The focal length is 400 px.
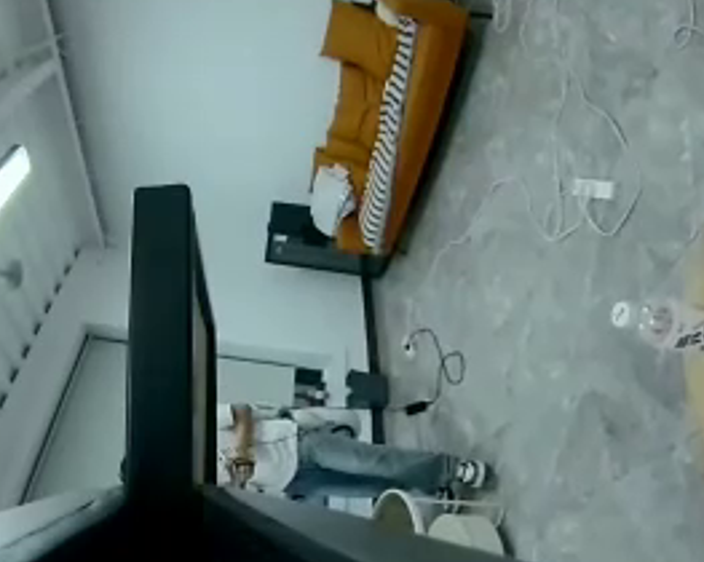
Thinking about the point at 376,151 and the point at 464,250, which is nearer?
the point at 464,250

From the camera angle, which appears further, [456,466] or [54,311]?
[54,311]

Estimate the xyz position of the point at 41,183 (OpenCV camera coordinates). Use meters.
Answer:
(-2.352, -0.833, 2.488)

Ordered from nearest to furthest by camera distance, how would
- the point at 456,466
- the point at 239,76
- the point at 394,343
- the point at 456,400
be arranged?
the point at 456,466, the point at 456,400, the point at 239,76, the point at 394,343

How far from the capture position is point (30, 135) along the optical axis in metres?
2.23

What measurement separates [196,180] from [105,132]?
869 millimetres

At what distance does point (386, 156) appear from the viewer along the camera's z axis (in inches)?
102.66

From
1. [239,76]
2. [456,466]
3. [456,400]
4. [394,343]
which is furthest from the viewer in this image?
[394,343]

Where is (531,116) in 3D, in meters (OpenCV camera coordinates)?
(0.805, -0.686, 1.795)

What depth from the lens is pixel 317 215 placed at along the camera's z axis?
3243 mm

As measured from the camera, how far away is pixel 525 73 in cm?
181.4

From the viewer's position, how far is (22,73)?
183.3cm

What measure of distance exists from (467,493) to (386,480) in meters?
0.38

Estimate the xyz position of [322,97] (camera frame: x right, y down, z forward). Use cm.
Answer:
(-14.6, -130.5, 285.5)

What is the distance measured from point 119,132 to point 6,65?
1.05 meters

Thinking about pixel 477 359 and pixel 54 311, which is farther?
pixel 54 311

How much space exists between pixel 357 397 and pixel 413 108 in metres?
1.93

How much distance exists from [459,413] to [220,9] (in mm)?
2745

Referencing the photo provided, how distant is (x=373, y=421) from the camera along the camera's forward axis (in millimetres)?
3083

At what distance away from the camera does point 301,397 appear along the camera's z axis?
3.22 m

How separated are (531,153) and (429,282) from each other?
1.13m

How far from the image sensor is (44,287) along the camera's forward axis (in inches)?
106.69

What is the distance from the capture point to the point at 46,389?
7.794ft
